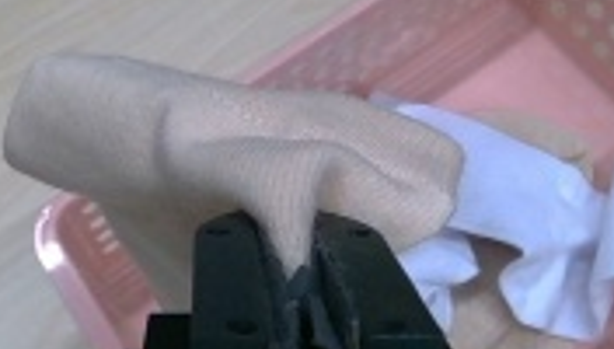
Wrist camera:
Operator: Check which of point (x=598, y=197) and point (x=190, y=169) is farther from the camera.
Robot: Point (x=598, y=197)
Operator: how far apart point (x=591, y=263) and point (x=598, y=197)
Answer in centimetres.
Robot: ~3.5 cm
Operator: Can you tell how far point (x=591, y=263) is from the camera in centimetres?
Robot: ~36.2 cm
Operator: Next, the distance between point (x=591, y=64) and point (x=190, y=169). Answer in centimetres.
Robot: ~33.5 cm
